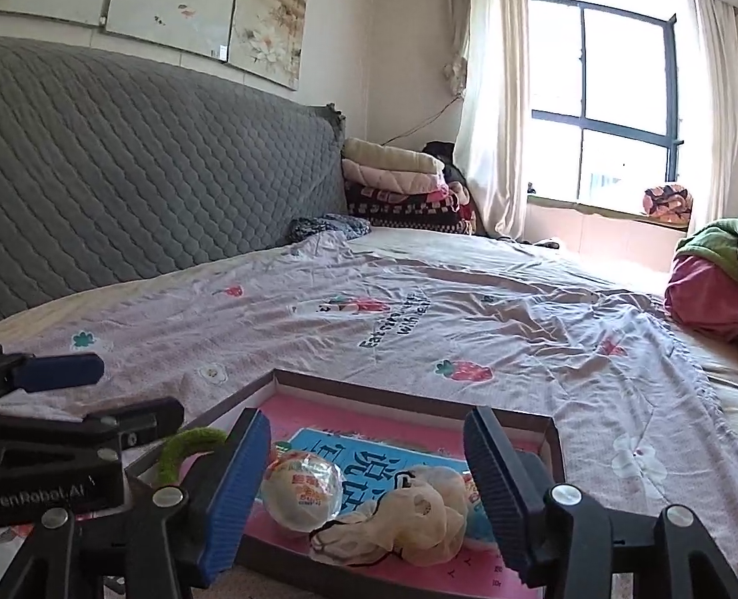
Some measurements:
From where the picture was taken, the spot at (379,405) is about 0.41m away.
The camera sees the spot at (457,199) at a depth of 2.21m.
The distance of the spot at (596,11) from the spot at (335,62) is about 2.57m.
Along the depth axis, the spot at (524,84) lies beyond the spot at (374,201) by 0.36m.
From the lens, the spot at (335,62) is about 2.21m away.
